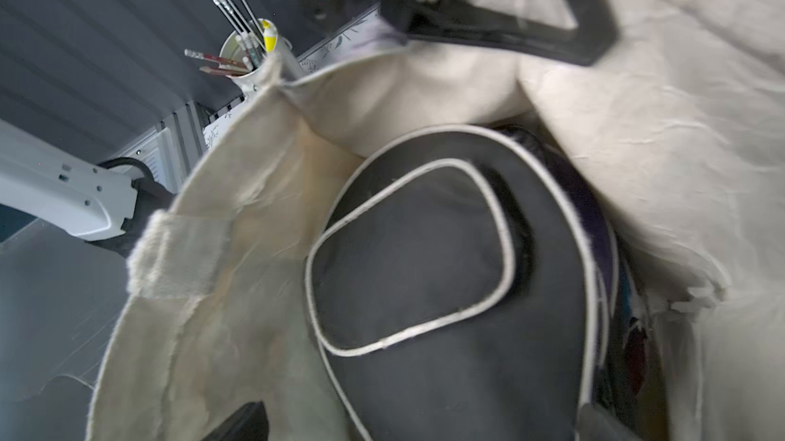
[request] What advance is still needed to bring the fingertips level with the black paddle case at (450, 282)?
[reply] Roughly 74 mm.
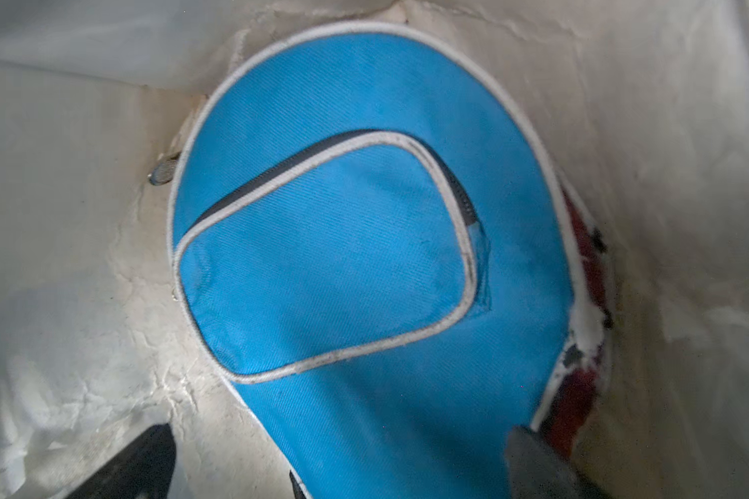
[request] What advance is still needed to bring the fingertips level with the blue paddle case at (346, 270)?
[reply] Roughly 58 mm.
